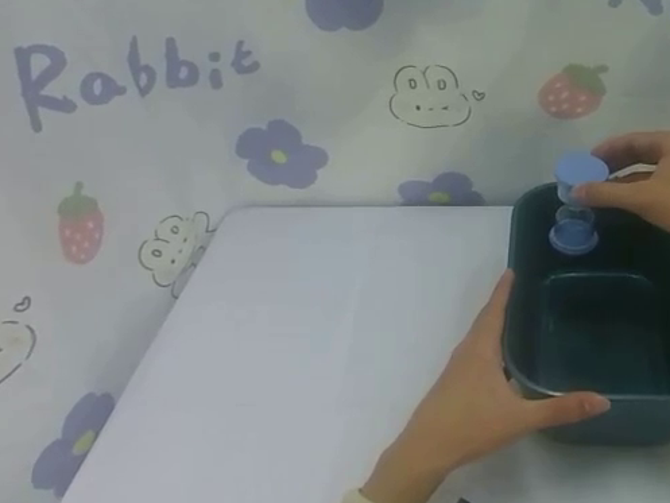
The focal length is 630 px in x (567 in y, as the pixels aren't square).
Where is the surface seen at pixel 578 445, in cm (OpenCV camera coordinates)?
(20.9, 18.6, 53.4)

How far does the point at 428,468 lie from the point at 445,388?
0.202 ft

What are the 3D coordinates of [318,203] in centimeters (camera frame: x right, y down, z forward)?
(-2.1, -7.4, 87.2)

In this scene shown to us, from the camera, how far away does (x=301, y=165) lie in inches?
31.94

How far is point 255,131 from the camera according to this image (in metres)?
0.793

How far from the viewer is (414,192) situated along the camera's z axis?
0.809 m

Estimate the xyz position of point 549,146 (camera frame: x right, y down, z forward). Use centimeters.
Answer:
(24.5, -13.3, 68.8)

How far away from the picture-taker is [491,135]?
690 mm

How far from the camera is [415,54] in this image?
629 mm

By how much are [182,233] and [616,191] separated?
21.12 inches

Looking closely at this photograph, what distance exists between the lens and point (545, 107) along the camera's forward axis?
63.9cm

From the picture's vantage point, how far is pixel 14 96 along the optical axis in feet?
1.916

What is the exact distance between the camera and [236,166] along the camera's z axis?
82.4 centimetres

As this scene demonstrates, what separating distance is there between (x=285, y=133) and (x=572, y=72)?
1.164ft

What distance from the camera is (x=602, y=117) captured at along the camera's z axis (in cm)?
63.2
